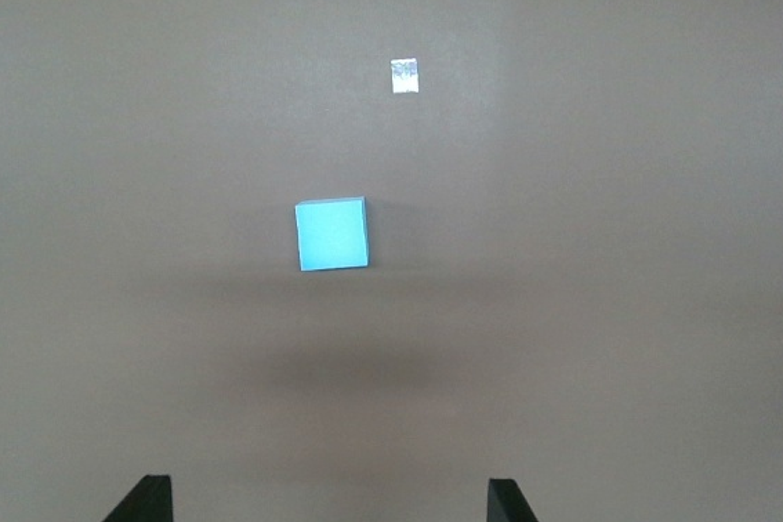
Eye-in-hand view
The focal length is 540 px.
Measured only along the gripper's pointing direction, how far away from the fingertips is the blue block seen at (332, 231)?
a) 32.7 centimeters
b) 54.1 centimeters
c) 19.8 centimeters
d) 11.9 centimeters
a) 32.7 centimeters
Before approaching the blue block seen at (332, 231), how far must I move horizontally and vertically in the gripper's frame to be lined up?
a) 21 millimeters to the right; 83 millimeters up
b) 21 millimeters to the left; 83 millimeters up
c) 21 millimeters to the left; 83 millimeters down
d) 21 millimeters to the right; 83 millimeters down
b) 21 millimeters to the left; 83 millimeters up
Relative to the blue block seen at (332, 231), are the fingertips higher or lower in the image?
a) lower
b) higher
a) lower
